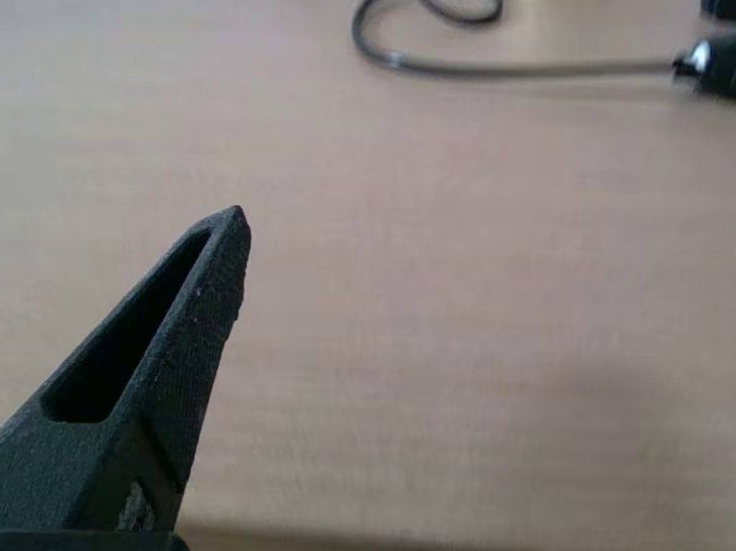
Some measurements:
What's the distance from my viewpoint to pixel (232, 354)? About 15.4 cm.
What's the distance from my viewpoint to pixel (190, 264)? About 10.4 cm.
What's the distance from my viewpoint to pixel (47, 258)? About 18.3 cm.
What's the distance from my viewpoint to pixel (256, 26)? About 30.6 cm.
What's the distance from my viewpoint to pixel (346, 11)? About 31.9 cm.
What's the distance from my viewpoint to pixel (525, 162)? About 21.0 cm.
